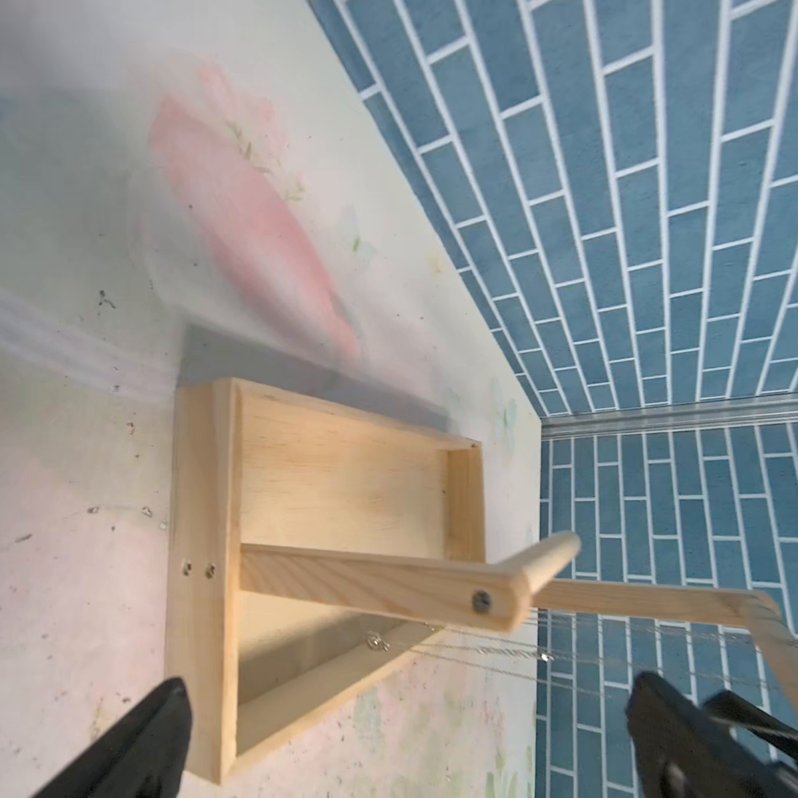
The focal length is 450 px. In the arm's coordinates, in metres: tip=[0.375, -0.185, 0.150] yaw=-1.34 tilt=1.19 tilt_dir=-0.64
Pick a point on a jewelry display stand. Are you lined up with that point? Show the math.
Jewelry display stand: at (339, 483)
Spot straight below the gripper: (57, 612)
Offset right in the image ≈ 0.156 m
Offset up in the image ≈ 0.050 m
Image right, in the arm's axes = (cos(yaw), sin(yaw)) = (cos(-1.34), sin(-1.34)) = (0.229, -0.973)
Image up, in the arm's axes = (-sin(yaw), cos(yaw)) = (0.973, 0.229)
Move = offset right × image right + offset up × image up = 0.156 × (0.229, -0.973) + 0.050 × (0.973, 0.229) = (0.084, -0.140) m
New position = tip + move = (0.375, -0.185) + (0.084, -0.140) = (0.459, -0.325) m
Length of the move = √(0.084² + (-0.140)²) = 0.163 m
Lined up (within 0.02 m)? 0.163 ≥ 0.02, so no
